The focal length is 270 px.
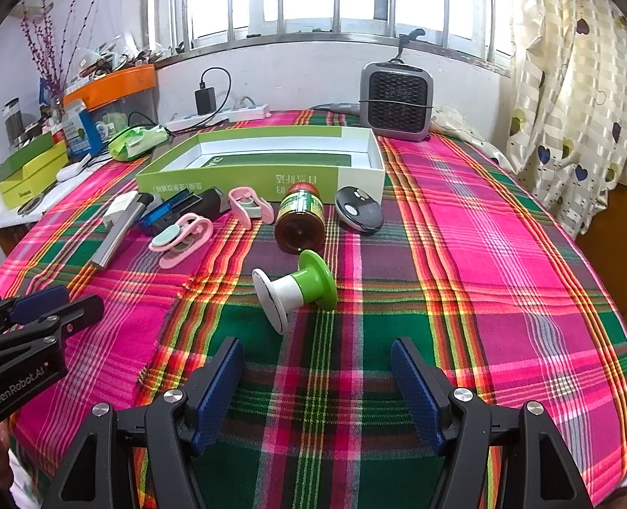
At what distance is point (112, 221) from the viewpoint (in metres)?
0.208

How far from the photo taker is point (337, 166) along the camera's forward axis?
0.201 meters

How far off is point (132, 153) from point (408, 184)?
443 millimetres

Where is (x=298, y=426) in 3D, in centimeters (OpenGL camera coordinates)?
(-0.6, -6.9, -9.2)

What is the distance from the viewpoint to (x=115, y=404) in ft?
0.299

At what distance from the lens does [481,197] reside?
0.824 feet

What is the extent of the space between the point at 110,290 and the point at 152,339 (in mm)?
68

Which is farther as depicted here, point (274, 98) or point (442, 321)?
point (274, 98)

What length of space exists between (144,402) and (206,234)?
12.6cm

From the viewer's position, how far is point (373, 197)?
8.33 inches

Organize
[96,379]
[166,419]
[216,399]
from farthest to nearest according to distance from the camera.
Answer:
1. [96,379]
2. [216,399]
3. [166,419]

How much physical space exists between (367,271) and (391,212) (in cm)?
7.9

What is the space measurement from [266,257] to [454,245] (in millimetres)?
138

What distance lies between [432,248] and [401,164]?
0.168m

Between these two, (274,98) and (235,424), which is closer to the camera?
(235,424)

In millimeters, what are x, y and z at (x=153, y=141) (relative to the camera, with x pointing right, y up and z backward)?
(-286, 208, -390)

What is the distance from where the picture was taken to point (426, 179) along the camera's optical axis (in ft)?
0.906

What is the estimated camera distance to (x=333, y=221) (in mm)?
207

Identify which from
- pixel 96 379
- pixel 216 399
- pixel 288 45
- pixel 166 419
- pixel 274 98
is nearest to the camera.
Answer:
pixel 166 419

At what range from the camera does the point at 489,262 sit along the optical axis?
0.551 feet

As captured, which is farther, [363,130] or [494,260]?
[363,130]

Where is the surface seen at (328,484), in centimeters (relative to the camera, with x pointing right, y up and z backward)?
(0.6, -8.5, -7.3)

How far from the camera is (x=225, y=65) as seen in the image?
1.854ft
